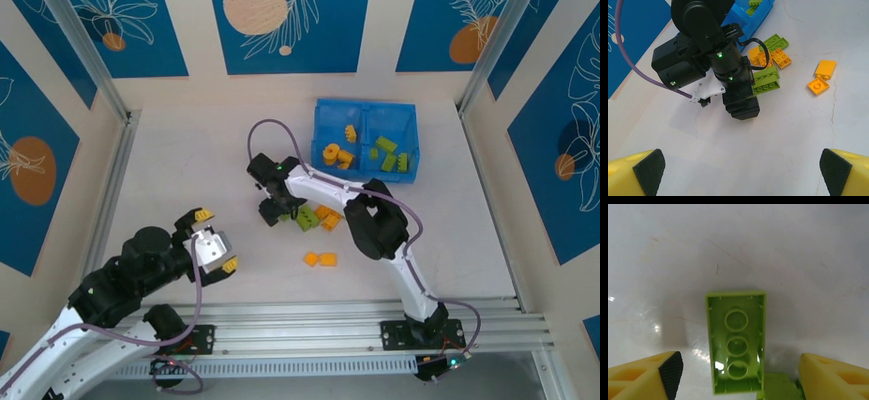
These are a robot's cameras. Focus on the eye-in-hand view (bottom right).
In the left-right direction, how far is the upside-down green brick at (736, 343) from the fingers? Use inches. Left: 0.1 inches.
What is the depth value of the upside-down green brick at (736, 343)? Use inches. Approximately 3.7 inches.
